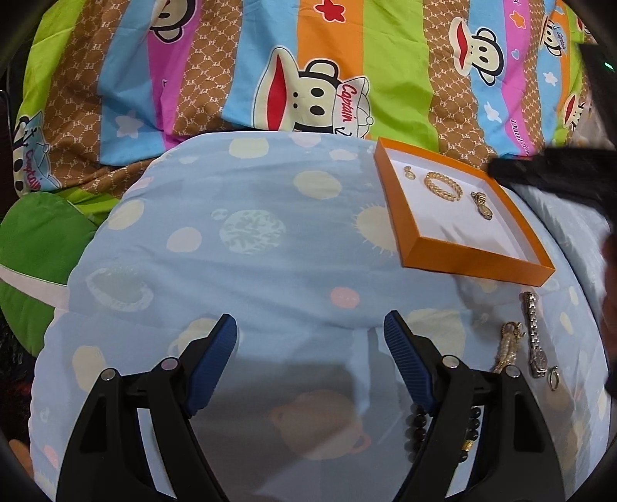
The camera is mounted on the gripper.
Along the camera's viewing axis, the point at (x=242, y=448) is 8.5 centimetres out.
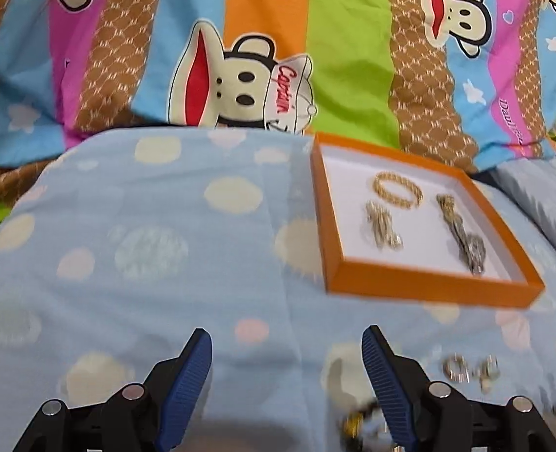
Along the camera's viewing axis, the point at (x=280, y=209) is 25.0 centimetres out.
